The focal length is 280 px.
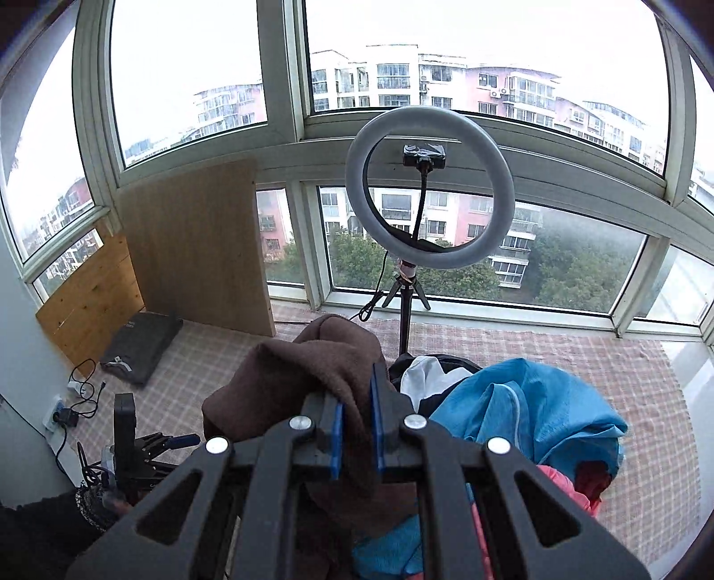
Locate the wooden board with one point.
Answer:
(196, 241)

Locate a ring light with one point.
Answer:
[431, 188]

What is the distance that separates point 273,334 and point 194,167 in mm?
463

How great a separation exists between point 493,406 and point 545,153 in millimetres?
473

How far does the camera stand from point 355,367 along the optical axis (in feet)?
0.352

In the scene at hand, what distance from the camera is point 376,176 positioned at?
462mm

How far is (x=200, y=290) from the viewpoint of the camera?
65.6cm

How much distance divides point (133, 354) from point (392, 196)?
0.809 meters

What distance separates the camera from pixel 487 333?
2.067ft

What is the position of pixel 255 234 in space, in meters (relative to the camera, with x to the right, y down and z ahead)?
(-0.208, -0.133, 0.544)

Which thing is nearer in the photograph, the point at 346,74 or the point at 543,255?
the point at 346,74

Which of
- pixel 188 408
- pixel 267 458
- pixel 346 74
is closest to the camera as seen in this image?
pixel 267 458

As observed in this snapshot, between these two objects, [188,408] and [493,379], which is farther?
[188,408]

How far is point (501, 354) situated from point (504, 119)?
1.698 feet

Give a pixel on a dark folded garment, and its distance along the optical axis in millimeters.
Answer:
(140, 345), 613 millimeters

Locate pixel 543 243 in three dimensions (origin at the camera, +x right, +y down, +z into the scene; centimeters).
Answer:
(43.9, -12.7, 52.6)

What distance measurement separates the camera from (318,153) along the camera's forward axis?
1.519 feet

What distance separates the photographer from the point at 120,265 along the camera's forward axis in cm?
70.4

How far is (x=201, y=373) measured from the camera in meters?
0.583

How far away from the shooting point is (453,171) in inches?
16.24
